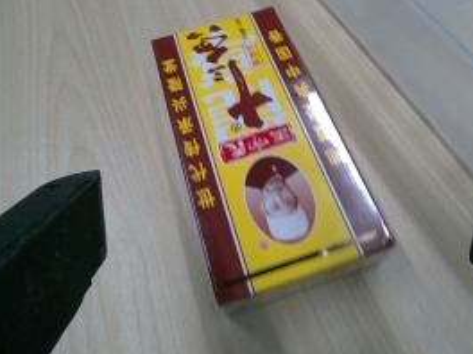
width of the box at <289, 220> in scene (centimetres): 5.7
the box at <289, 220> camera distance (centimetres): 12.6
